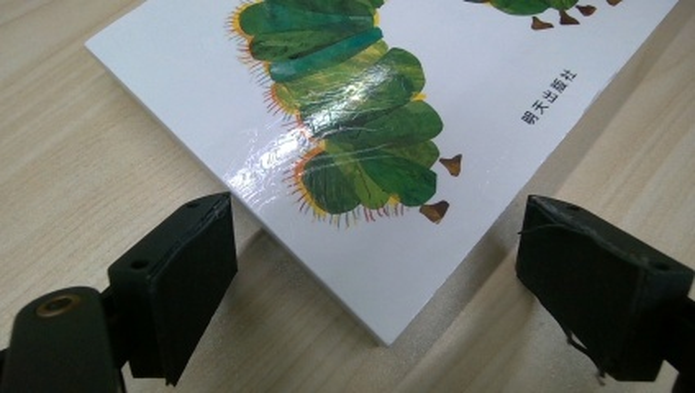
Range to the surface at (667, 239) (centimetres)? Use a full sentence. The surface at (667, 239) sits 10.5 cm from the camera.
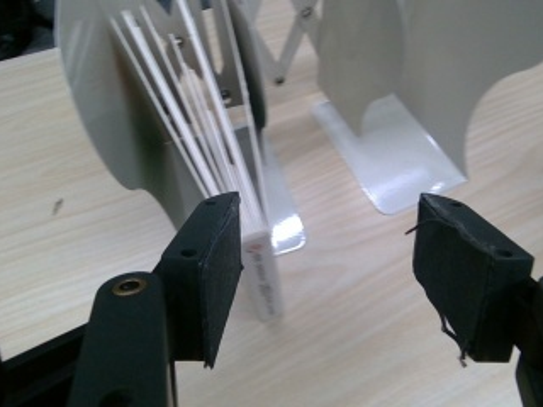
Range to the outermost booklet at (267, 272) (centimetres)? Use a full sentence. The outermost booklet at (267, 272) sits 18.1 cm from the camera.
